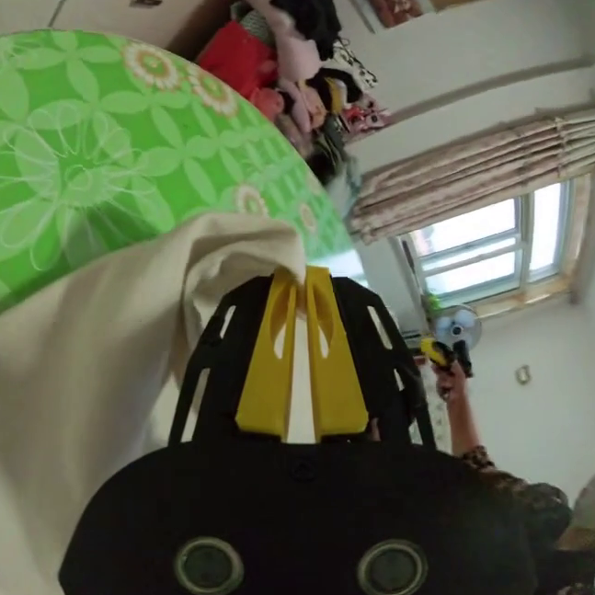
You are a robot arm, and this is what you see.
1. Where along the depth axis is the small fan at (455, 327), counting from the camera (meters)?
2.902 meters
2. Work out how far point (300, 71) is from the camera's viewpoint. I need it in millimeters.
673 millimeters
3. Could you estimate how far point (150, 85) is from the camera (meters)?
0.244 meters
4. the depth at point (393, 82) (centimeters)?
154.0 centimeters
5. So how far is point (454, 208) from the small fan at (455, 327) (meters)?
1.590 meters
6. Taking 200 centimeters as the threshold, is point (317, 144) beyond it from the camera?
Nope
